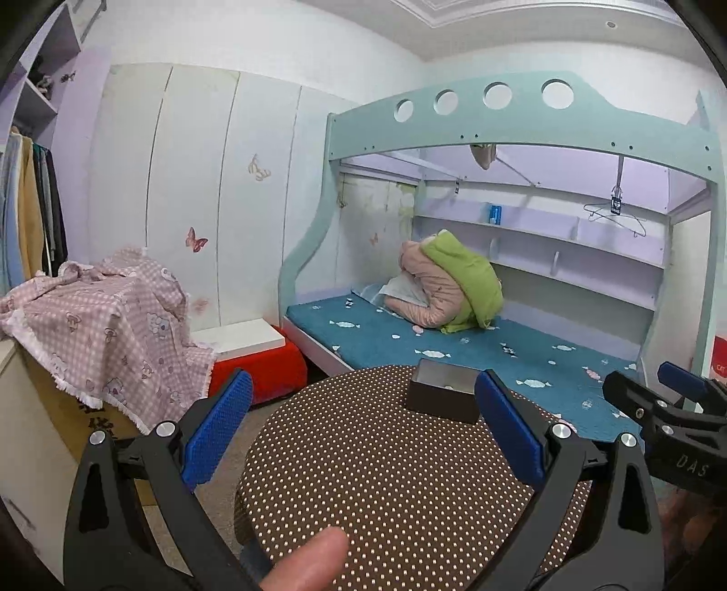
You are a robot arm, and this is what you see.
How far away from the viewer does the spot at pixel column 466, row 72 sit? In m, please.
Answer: 1.67
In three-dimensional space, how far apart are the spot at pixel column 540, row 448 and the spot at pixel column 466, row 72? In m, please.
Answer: 2.60
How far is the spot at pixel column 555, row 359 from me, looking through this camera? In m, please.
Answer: 1.21
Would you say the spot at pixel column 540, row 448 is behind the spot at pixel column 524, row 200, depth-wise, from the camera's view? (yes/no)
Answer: No.
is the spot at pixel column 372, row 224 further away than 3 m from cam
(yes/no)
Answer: No.
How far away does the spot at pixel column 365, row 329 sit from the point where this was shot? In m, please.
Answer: 1.50
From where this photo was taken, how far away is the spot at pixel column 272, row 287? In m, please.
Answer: 1.61
